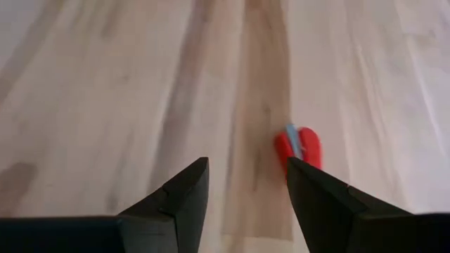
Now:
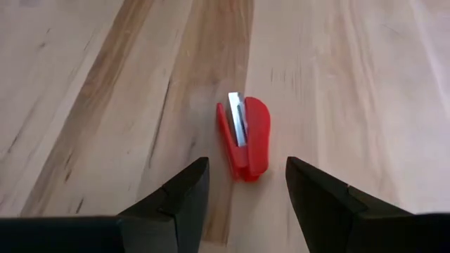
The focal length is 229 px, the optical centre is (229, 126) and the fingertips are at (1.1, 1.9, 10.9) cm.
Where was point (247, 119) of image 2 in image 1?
[304, 145]
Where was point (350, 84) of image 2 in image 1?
[367, 111]
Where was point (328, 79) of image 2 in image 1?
[350, 107]
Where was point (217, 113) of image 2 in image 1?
[275, 138]
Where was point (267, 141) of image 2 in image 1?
[320, 162]
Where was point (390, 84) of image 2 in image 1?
[395, 110]
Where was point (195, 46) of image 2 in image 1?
[248, 80]
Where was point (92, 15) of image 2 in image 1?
[161, 48]
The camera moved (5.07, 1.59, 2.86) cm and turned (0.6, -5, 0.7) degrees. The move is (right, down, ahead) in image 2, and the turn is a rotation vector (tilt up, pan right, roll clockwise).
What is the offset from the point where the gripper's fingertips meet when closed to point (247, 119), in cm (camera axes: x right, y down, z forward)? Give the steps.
Match in image 1: (304, 145)
Lens distortion: small
Corrected for the turn = (304, 145) rotated by (-0.6, 5, -0.7) degrees = (327, 147)
Parallax in x = 327 − 247 = 80 px
Pixels from centre = 327 − 229 = 98 px
Depth = (focal length × move right − pixels from centre × move ahead) / parallax = (229 × 5.07 − 98 × 2.86) / 80 = (1161.03 − 280.28) / 80 = 880.75 / 80 = 11.0 cm
Right of the camera = (x − centre x) × depth / focal length = (247 − 229) × 11.0 / 229 = 0.9 cm
Down from the camera = (y − centre y) × depth / focal length = (119 − 126) × 11.0 / 229 = -0.3 cm
Offset = (right, down, depth) − fingertips = (0.9, -0.3, 11.0) − (1.1, 1.9, 10.9) = (-0.2, -2.2, 0.1) cm
Between the fingers? no
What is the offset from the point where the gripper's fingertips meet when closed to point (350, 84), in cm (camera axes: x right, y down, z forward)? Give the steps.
Match in image 1: (367, 111)
Lens distortion: small
Corrected for the turn = (367, 111) rotated by (-0.6, 5, -0.7) degrees = (396, 111)
Parallax in x = 396 − 350 = 46 px
Pixels from centre = 396 − 229 = 167 px
Depth = (focal length × move right − pixels from centre × move ahead) / parallax = (229 × 5.07 − 167 × 2.86) / 46 = (1161.03 − 477.62) / 46 = 683.41 / 46 = 14.9 cm
Right of the camera = (x − centre x) × depth / focal length = (350 − 229) × 14.9 / 229 = 7.9 cm
Down from the camera = (y − centre y) × depth / focal length = (84 − 126) × 14.9 / 229 = -2.7 cm
Offset = (right, down, depth) − fingertips = (7.9, -2.7, 14.9) − (1.1, 1.9, 10.9) = (6.8, -4.6, 4.0) cm
Between the fingers? no
